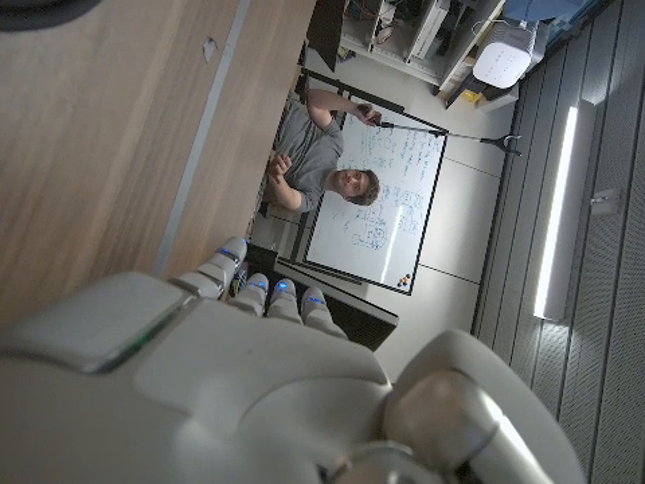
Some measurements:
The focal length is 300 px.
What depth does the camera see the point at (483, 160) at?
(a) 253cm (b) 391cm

(a) 253cm

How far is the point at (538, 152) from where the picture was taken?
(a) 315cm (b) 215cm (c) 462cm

(b) 215cm

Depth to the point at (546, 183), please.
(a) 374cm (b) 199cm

(b) 199cm

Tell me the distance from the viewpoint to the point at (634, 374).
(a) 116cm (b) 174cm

(a) 116cm

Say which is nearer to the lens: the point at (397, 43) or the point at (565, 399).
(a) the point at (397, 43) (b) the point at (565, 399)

(b) the point at (565, 399)

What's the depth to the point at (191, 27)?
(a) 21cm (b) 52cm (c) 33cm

(a) 21cm

